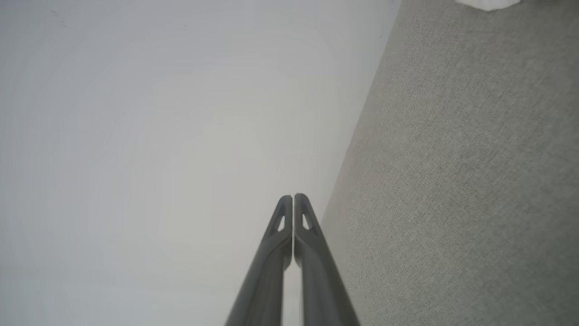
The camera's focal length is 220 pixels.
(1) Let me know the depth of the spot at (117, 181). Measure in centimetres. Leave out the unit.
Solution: 54.9
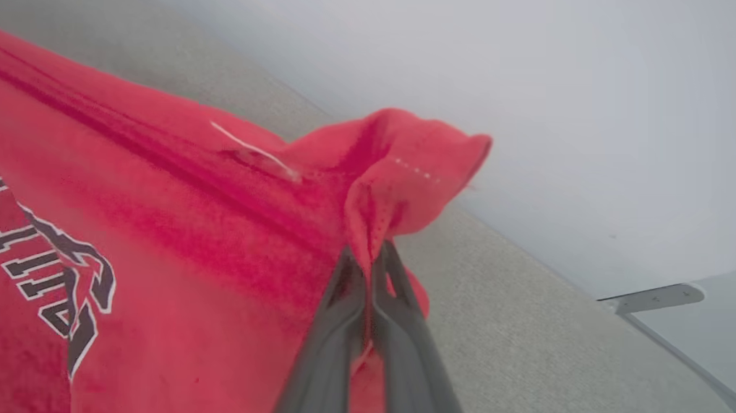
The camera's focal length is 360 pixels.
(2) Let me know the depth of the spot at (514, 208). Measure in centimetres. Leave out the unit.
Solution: 55.0
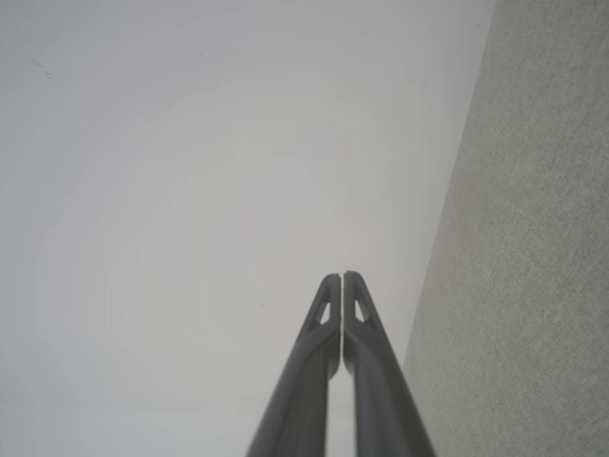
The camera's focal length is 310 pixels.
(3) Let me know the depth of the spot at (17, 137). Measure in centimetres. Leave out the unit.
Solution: 52.5
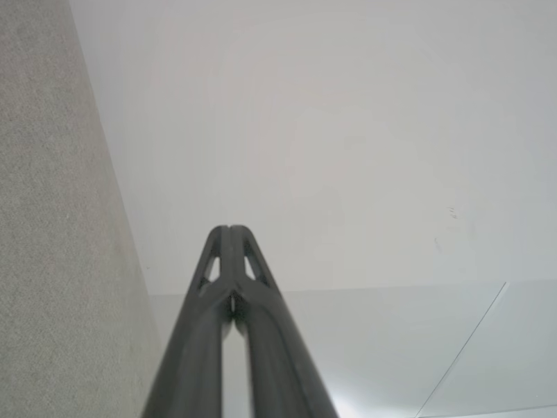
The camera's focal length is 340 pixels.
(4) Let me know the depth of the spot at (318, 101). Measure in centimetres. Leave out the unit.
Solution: 52.0
